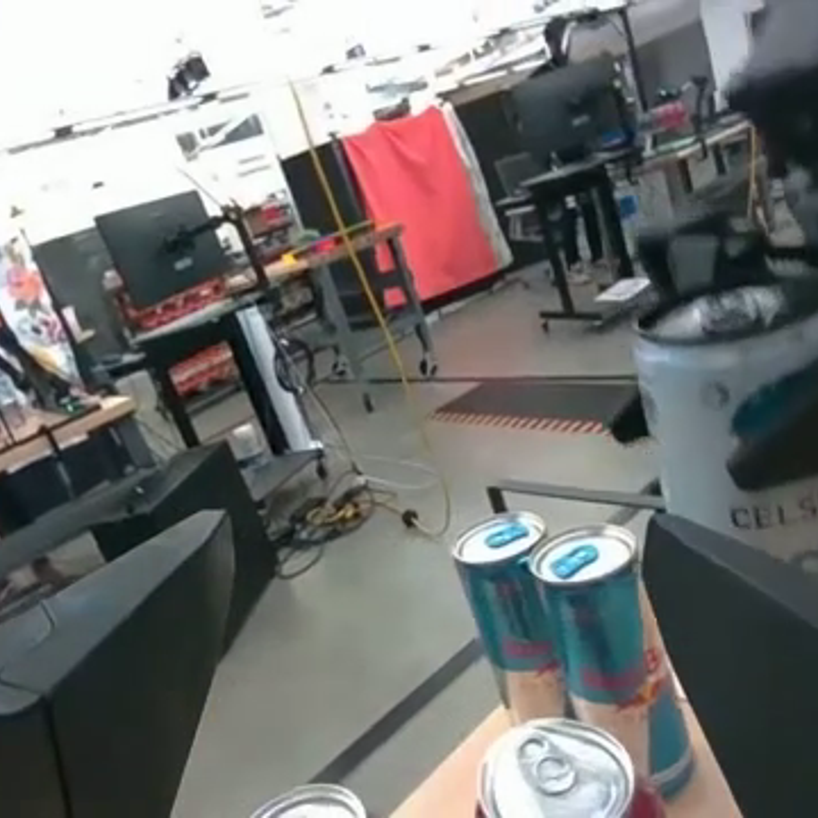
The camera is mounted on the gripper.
the white can @ 725,341 L-R distance from jaws (m): right by 0.087
the canned beverage @ 555,771 L-R distance from jaws (m): right by 0.052
the blue Red Bull can @ 585,560 L-R distance from jaws (m): right by 0.089
Up or down in image to aim the jaws at the blue Red Bull can @ 585,560: down
fingers to the white can @ 725,341 forward along the gripper's axis (m): 0.101
Image-frame vertical shift to point the fingers at the canned beverage @ 555,771: down
